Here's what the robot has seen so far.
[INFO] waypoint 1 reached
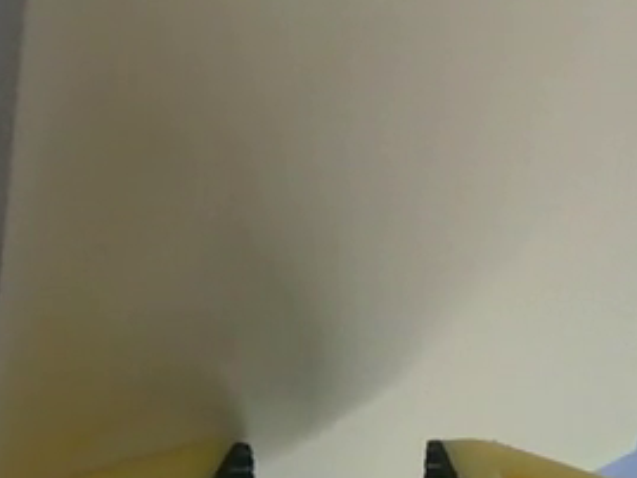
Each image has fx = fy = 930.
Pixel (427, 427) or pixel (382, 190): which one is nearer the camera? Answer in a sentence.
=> Comparing how far pixel (427, 427) and pixel (382, 190) are from the camera, the nearer is pixel (382, 190).
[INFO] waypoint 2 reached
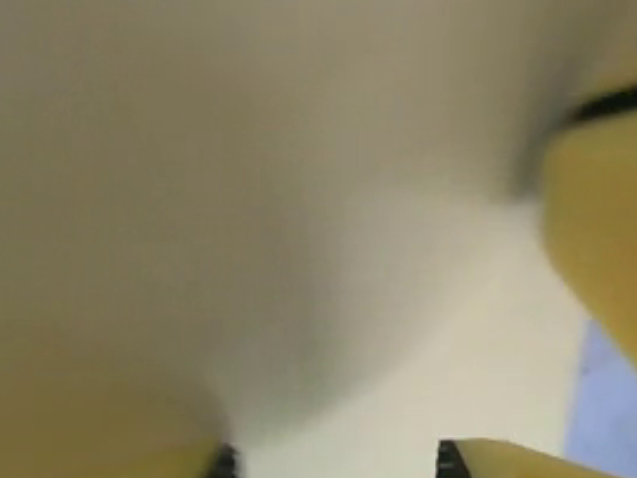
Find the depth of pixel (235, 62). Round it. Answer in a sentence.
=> The estimated depth of pixel (235, 62) from the camera is 8 cm.
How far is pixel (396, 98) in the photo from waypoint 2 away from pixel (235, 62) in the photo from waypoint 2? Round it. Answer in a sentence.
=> The segment joining pixel (396, 98) in the photo from waypoint 2 and pixel (235, 62) in the photo from waypoint 2 has a length of 2 cm.
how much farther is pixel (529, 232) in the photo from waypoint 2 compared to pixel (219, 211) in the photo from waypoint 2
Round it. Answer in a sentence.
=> The range offset of pixel (529, 232) in the photo from waypoint 2 beyond pixel (219, 211) in the photo from waypoint 2 is 3 cm.
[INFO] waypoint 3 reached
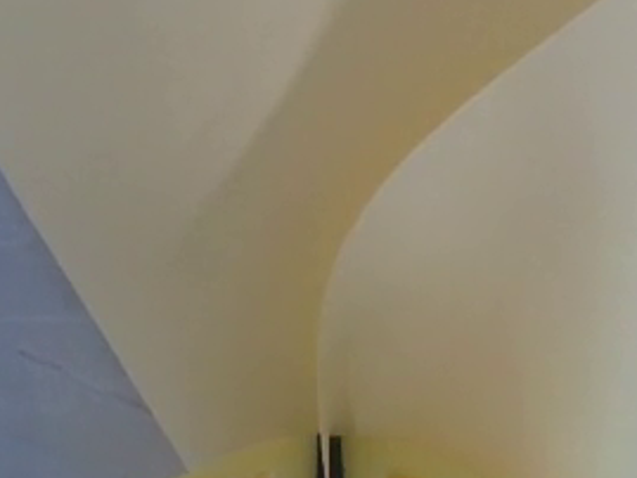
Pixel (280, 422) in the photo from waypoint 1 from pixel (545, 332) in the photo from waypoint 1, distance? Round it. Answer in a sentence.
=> Measured point to point, pixel (280, 422) in the photo from waypoint 1 and pixel (545, 332) in the photo from waypoint 1 are 4 cm apart.
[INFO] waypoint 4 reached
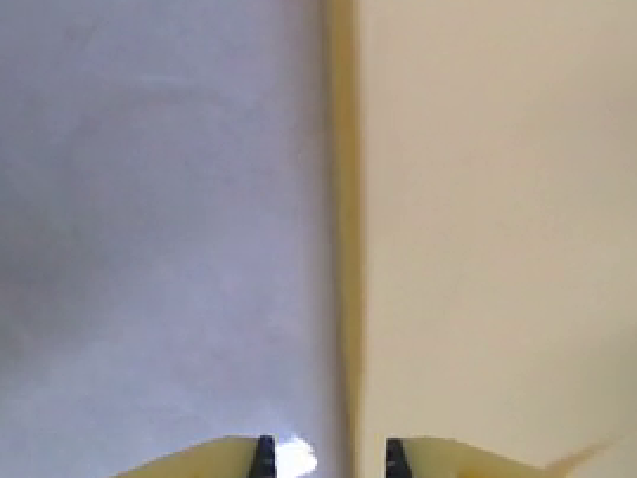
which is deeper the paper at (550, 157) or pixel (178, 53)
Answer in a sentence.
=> Of the two, the paper at (550, 157) and pixel (178, 53), the farther is the paper at (550, 157).
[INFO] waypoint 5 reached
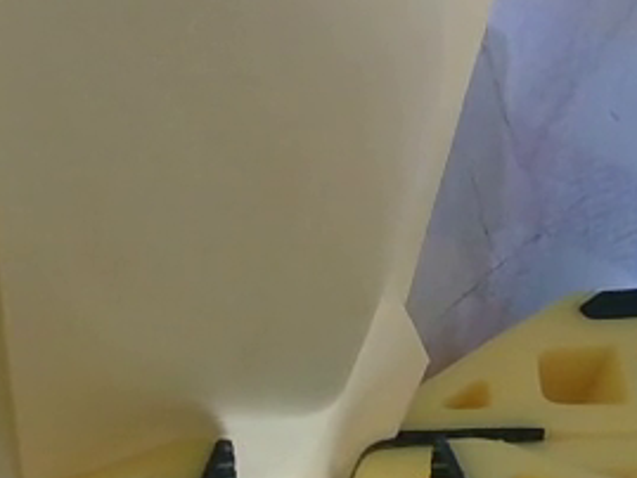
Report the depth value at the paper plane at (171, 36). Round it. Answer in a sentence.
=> The z-distance from the camera to the paper plane at (171, 36) is 7 cm.
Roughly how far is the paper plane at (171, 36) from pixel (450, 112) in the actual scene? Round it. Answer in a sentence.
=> The actual distance between the paper plane at (171, 36) and pixel (450, 112) is close to 4 cm.
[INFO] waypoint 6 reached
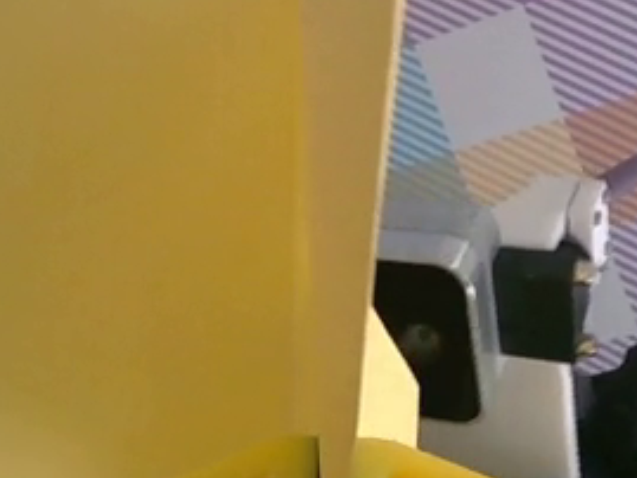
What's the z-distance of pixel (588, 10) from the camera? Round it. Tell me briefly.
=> The camera sees pixel (588, 10) at a depth of 65 cm.
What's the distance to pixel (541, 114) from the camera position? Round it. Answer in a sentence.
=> From the viewpoint of this photo, pixel (541, 114) is 68 cm away.
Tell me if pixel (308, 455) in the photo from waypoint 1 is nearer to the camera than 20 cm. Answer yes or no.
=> Yes.
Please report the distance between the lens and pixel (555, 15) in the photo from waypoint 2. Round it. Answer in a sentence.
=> The distance between the lens and pixel (555, 15) in the photo from waypoint 2 is 10 cm.
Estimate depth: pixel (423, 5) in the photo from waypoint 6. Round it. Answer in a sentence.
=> Measured from the camera, pixel (423, 5) in the photo from waypoint 6 is 69 cm away.
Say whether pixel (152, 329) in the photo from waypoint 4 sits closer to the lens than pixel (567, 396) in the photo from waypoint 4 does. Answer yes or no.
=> Yes.
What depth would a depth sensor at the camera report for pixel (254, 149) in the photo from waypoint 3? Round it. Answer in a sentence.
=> Along the camera's viewing axis, pixel (254, 149) in the photo from waypoint 3 is 9 cm out.
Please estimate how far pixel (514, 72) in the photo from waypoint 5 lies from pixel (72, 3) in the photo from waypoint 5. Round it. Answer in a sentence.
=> A straight line from pixel (514, 72) in the photo from waypoint 5 to pixel (72, 3) in the photo from waypoint 5 would be 7 cm long.
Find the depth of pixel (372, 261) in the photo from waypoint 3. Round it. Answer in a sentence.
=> The depth of pixel (372, 261) in the photo from waypoint 3 is 10 cm.
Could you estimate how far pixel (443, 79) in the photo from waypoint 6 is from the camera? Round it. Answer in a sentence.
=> The range from the camera to pixel (443, 79) in the photo from waypoint 6 is 70 cm.
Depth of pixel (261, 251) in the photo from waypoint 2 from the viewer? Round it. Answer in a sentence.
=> The range from the camera to pixel (261, 251) in the photo from waypoint 2 is 9 cm.
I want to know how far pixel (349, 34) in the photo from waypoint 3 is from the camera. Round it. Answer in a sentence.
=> From the lens, pixel (349, 34) in the photo from waypoint 3 is about 9 cm away.
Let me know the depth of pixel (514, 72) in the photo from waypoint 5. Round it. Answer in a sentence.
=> The depth of pixel (514, 72) in the photo from waypoint 5 is 11 cm.
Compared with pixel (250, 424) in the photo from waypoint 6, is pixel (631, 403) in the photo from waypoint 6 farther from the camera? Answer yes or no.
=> Yes.
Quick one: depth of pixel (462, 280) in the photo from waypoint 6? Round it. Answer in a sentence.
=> The camera is separated from pixel (462, 280) in the photo from waypoint 6 by 18 cm.
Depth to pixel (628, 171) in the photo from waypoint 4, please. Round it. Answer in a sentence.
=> Measured from the camera, pixel (628, 171) in the photo from waypoint 4 is 17 cm away.
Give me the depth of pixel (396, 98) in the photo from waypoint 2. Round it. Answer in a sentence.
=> Seen from the camera, pixel (396, 98) in the photo from waypoint 2 lies at a depth of 9 cm.
